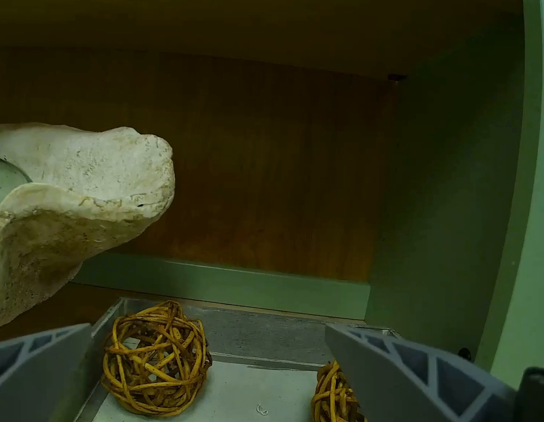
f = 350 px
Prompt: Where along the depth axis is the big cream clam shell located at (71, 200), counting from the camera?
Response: 196 millimeters.

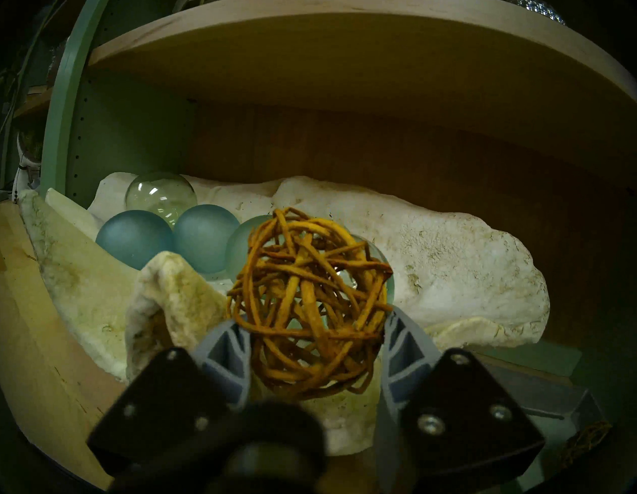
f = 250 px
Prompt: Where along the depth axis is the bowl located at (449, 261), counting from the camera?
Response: 215 millimeters.

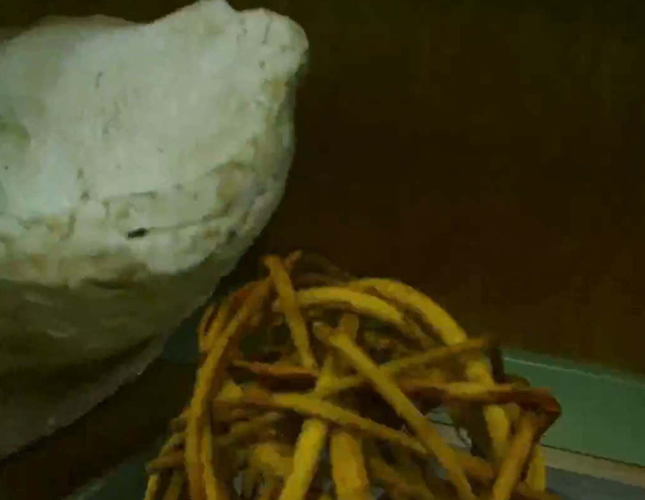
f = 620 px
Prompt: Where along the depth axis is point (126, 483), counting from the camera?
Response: 216 millimeters.

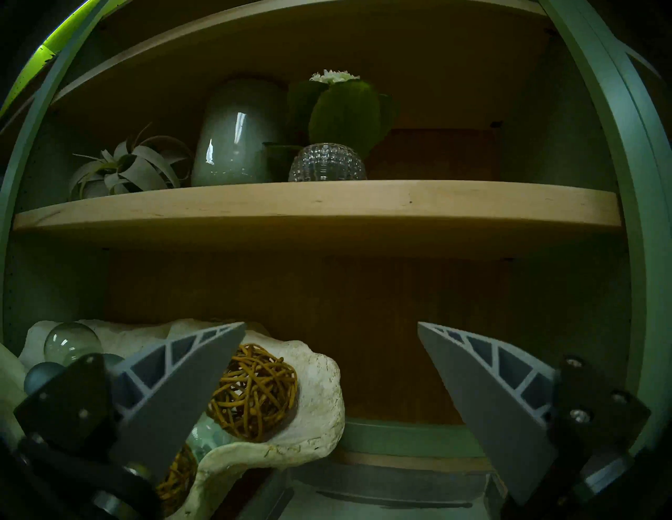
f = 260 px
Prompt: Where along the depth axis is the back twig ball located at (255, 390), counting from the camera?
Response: 196 millimeters.

